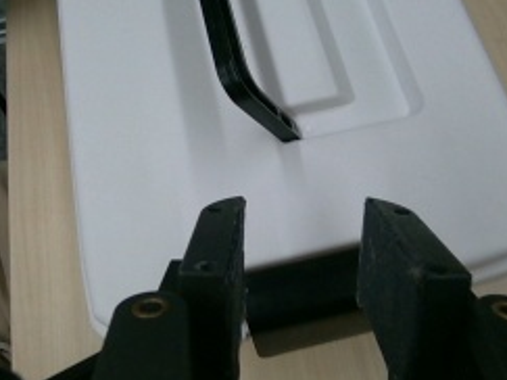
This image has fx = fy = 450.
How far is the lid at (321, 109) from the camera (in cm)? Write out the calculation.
Physical span ≈ 17.2 cm
Edge pixels: (70, 143), (502, 85)
Span in pixels = √((502 − 70)² + (143 − 85)²) = 436 px
Distance from the camera = focal length × physical span ÷ span in pixels = 450 × 17.2 ÷ 436 = 17.8 cm
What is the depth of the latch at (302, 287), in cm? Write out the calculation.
Physical span ≈ 2.1 cm
Edge pixels: (296, 258), (310, 319)
Span in pixels = √((310 − 296)² + (319 − 258)²) = 63 px
Distance from the camera = focal length × physical span ÷ span in pixels = 450 × 2.1 ÷ 63 = 15.0 cm
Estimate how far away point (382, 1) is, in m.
0.195
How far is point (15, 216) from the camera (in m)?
0.328
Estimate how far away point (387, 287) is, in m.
0.087
